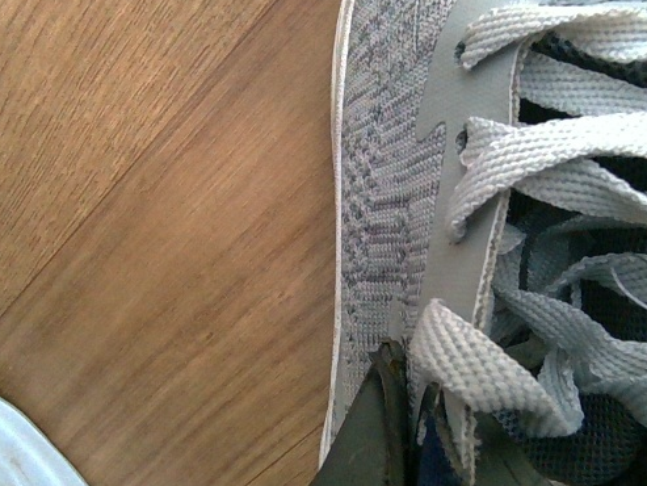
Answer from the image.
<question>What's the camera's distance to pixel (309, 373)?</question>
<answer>17.5 cm</answer>
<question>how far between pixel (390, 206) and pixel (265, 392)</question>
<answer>10.0 cm</answer>
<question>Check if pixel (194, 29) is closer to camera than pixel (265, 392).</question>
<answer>yes</answer>
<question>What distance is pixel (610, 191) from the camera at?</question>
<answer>6.6 cm</answer>
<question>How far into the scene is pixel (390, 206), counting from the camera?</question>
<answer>10.4 cm</answer>
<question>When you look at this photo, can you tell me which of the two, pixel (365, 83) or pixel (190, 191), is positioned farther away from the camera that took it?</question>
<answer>pixel (190, 191)</answer>
